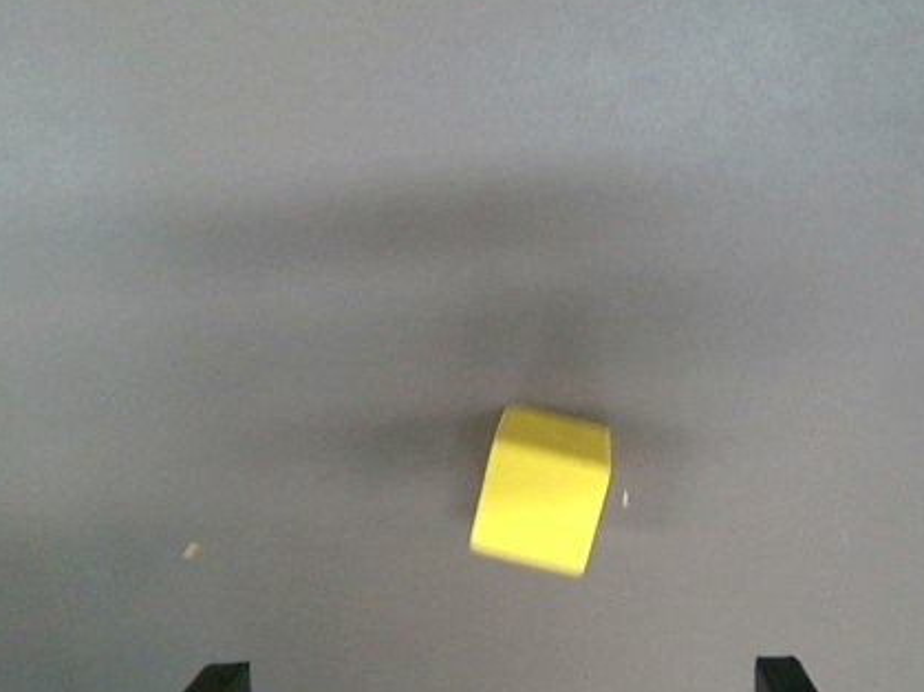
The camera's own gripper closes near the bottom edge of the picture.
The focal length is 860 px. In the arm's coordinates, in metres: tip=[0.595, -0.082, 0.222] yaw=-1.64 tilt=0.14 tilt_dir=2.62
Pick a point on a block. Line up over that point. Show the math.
Block: pixel (548, 466)
Going straight down, the gripper lands at: (563, 375)
Offset right in the image: about -0.004 m
Offset up in the image: about -0.026 m
Image right, in the arm's axes = (cos(yaw), sin(yaw)) = (cos(-1.64), sin(-1.64)) = (-0.069, -0.998)
Image up, in the arm's axes = (-sin(yaw), cos(yaw)) = (0.998, -0.069)
Move = offset right * image right + offset up * image up = -0.004 * (-0.069, -0.998) + (-0.026) * (0.998, -0.069) = (-0.026, 0.006) m
Goal = tip + move = (0.595, -0.082) + (-0.026, 0.006) = (0.569, -0.076) m
Length of the move = sqrt((-0.026)^2 + 0.006^2) = 0.027 m
Lined up before the move (within 0.02 m)? 0.027 >= 0.02, so no
